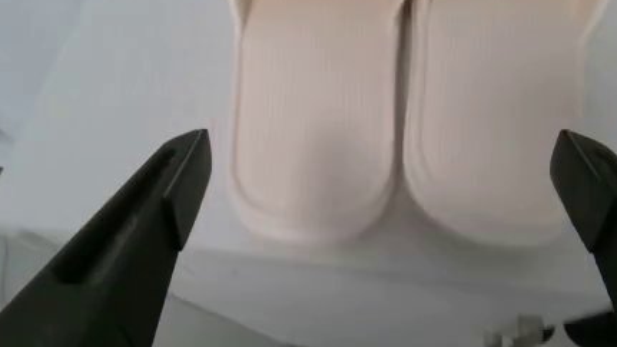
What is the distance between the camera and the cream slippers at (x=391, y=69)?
around 23.2 cm
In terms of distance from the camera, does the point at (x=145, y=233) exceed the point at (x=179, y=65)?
no
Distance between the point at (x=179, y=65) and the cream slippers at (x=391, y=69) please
around 12.0 cm
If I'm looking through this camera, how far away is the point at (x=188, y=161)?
around 11.7 cm
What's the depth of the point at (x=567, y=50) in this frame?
around 22.6 cm
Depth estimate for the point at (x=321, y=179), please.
around 21.5 cm
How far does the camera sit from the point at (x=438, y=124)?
around 21.2 cm
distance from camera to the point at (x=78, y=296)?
around 7.9 cm
